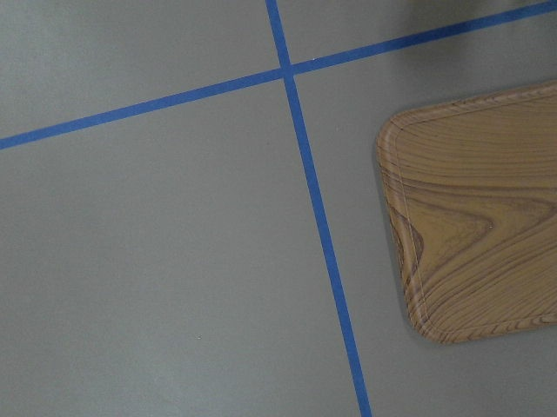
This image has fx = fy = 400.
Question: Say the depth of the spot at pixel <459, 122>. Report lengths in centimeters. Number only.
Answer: 36.1

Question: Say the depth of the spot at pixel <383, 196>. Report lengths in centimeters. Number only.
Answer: 38.1

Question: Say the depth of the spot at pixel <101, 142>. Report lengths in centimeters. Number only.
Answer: 39.7

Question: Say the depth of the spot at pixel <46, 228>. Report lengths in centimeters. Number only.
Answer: 40.3

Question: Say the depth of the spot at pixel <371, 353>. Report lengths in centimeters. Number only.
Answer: 38.8

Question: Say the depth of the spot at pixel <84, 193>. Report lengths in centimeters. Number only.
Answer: 40.0

